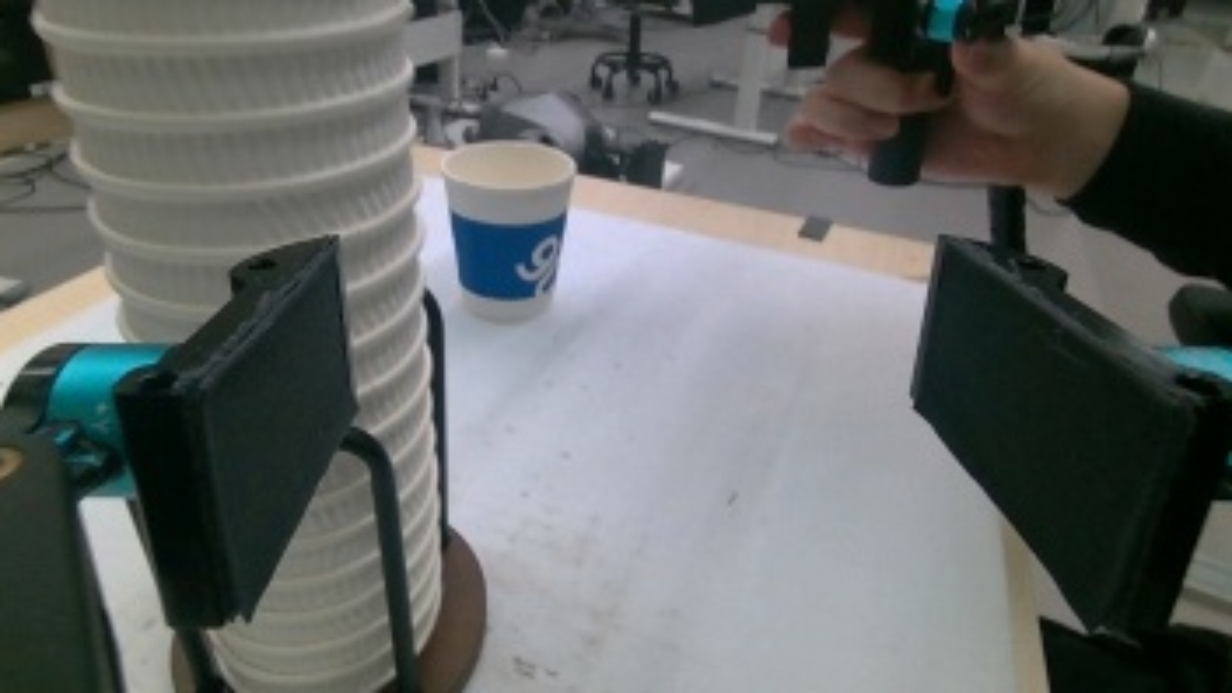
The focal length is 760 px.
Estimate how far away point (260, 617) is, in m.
0.216
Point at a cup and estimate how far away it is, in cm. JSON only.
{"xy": [488, 162], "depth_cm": 47.2}
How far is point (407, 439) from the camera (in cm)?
21.8
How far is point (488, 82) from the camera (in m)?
3.074
